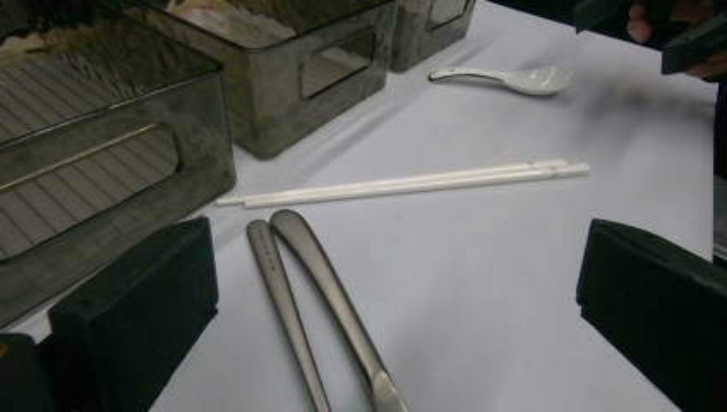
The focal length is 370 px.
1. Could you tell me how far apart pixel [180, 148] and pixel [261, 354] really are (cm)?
About 11 centimeters.
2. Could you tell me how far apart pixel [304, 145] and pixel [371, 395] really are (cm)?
About 17 centimeters.
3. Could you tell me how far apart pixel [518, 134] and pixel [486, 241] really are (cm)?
About 13 centimeters.
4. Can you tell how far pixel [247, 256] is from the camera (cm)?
About 20 centimeters.
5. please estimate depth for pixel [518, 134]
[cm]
About 31 centimeters.
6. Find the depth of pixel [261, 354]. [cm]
About 16 centimeters.
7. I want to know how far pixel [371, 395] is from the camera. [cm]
About 16 centimeters.
